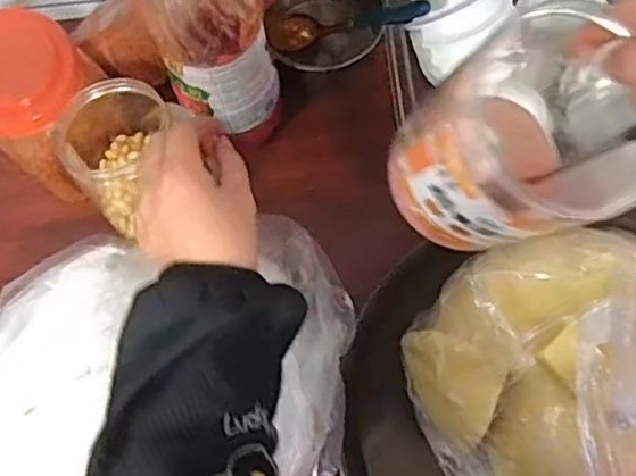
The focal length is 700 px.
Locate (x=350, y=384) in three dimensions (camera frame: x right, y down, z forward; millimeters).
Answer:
(27, 118, 569)

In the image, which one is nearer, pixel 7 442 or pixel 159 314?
pixel 159 314

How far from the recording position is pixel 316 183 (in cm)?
67.1

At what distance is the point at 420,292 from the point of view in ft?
1.877

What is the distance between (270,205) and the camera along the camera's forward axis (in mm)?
656

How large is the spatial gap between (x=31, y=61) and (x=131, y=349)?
0.249 metres

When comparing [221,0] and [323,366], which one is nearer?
[221,0]

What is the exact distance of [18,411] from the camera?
1.713 ft

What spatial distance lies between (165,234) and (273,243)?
0.609ft

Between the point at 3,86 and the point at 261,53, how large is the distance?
19.0 centimetres

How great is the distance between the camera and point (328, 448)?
1.725ft

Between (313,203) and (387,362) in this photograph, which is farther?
(313,203)

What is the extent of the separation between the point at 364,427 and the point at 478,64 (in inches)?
13.63

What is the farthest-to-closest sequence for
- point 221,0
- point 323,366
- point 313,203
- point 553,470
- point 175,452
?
point 313,203 > point 323,366 > point 553,470 > point 221,0 > point 175,452

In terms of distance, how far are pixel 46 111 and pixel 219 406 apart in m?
0.296

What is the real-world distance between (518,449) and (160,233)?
292mm

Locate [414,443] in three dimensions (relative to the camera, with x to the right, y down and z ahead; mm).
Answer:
(77, 164, 565)

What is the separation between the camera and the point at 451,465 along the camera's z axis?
21.68 inches

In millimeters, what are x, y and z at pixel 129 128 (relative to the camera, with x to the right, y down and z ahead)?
(-157, -91, 583)

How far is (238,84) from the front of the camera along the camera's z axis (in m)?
0.514

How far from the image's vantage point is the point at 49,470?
524 mm

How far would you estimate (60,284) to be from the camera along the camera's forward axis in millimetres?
526

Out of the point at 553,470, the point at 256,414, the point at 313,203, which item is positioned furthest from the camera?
the point at 313,203
